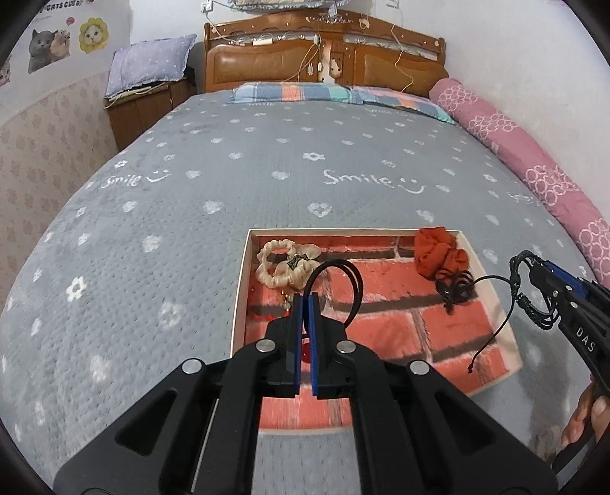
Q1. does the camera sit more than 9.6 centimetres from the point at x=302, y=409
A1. yes

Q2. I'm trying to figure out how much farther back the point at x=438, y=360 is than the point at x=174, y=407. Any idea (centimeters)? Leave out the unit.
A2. 16.9

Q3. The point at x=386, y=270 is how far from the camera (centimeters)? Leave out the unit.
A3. 30.6

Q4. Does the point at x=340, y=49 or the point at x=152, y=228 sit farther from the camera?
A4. point at x=340, y=49

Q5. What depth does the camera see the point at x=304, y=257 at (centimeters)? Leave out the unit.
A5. 29.2

